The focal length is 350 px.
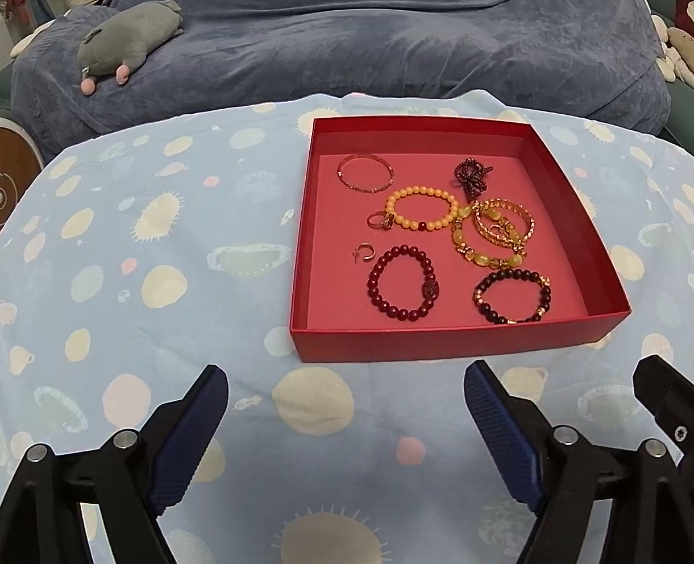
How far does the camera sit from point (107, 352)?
0.244 m

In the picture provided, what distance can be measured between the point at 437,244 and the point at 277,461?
8.38 inches

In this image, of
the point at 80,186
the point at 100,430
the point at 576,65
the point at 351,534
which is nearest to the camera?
the point at 351,534

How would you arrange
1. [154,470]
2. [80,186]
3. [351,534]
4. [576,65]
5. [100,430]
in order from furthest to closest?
1. [576,65]
2. [80,186]
3. [100,430]
4. [351,534]
5. [154,470]

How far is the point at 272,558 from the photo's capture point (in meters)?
0.163

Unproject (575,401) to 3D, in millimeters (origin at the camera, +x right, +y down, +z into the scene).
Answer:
(169, 90, 209)

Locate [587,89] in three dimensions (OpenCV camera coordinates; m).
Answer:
(0.710, -0.555, 0.730)

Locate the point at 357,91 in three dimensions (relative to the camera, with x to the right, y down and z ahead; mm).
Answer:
(27, -477, 787)

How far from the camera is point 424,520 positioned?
0.176 m

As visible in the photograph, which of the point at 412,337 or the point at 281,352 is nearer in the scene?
the point at 412,337

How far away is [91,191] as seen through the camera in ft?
1.216

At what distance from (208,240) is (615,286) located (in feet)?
1.148

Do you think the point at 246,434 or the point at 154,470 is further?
the point at 246,434

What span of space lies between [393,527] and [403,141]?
35.1 cm

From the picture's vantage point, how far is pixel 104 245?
0.313m

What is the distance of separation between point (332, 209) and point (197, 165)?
0.620 ft

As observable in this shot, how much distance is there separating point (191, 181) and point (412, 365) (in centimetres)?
30.7

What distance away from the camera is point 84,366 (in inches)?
9.27

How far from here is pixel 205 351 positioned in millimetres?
245

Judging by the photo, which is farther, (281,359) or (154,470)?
(281,359)

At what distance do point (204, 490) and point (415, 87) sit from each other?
902 millimetres

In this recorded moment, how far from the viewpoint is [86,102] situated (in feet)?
2.398

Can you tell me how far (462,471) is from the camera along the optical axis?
19.2 cm
